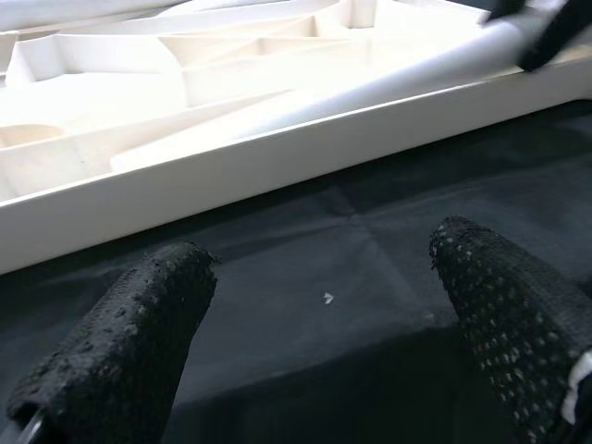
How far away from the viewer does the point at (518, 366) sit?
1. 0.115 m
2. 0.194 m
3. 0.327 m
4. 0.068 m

4

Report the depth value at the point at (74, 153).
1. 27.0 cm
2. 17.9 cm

2

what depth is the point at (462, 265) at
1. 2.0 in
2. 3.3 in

2

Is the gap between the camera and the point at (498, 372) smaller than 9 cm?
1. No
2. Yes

2

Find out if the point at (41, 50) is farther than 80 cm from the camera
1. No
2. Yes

1

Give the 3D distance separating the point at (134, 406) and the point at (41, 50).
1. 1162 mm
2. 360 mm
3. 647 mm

2

